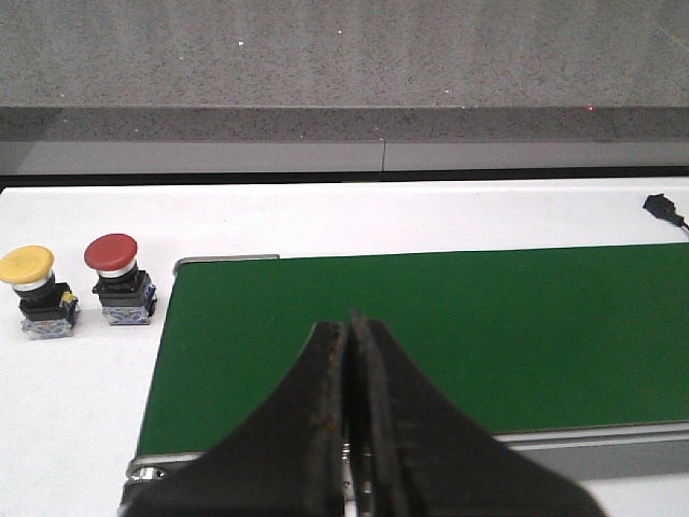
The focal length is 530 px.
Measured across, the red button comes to 37 mm.
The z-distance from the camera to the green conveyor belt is 357 mm.
